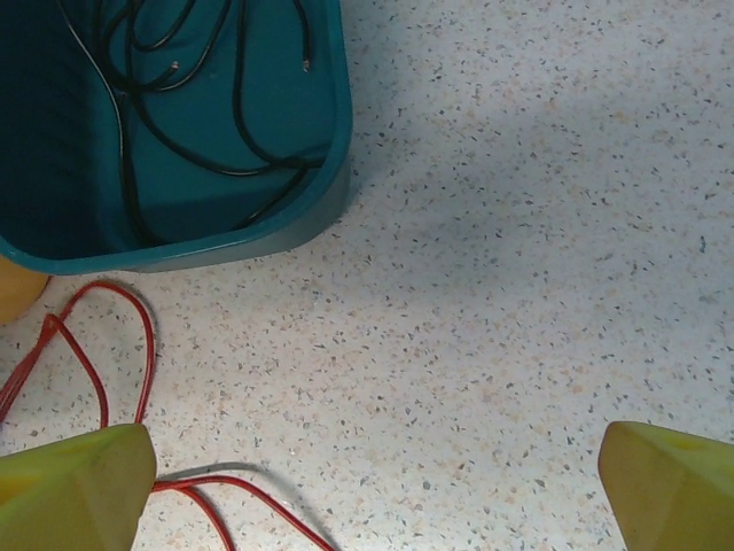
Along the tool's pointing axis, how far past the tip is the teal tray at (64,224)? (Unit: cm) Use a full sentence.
To be level with the teal tray at (64,224), the gripper must still advance 13.9 centimetres.

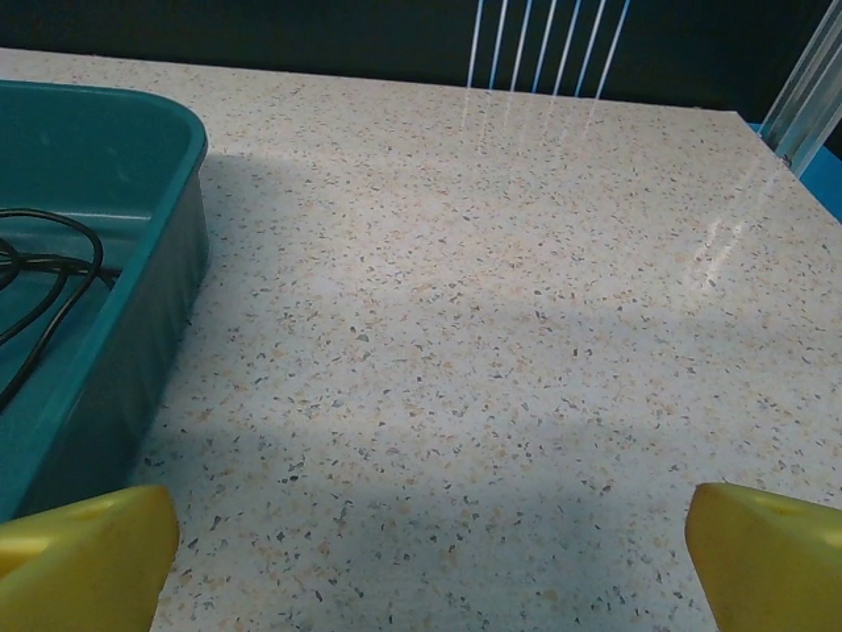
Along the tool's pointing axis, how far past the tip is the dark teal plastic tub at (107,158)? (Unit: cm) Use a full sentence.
To be level with the dark teal plastic tub at (107,158), the gripper must still advance 17.9 centimetres.

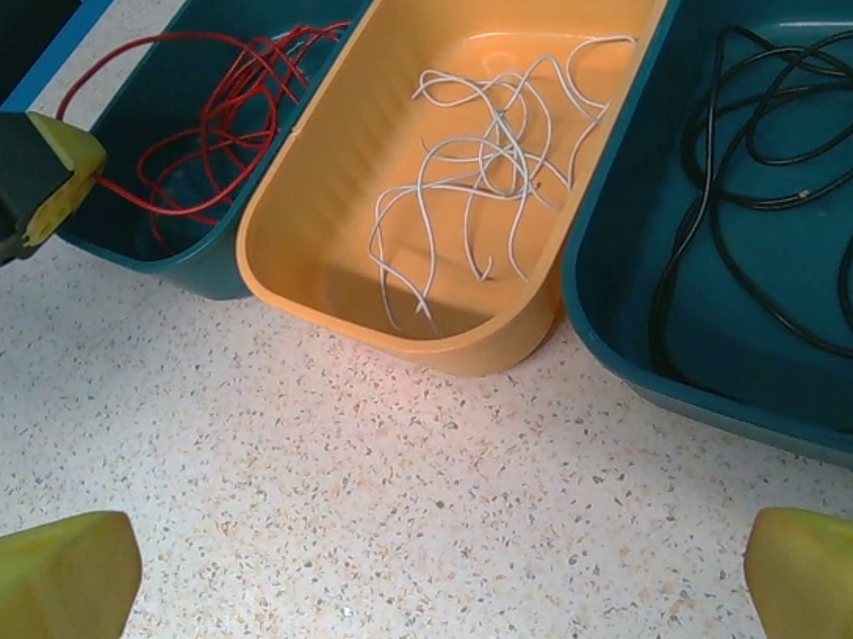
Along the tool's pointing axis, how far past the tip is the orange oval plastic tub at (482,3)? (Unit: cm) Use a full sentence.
To be level with the orange oval plastic tub at (482,3), the gripper must still advance 34.8 centimetres.

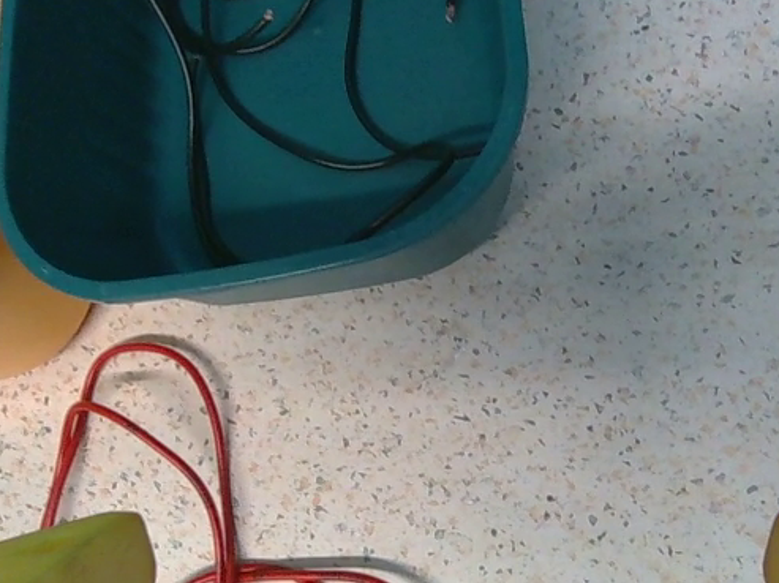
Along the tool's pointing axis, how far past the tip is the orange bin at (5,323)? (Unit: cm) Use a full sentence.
To be level with the orange bin at (5,323), the gripper must still advance 11.1 centimetres.

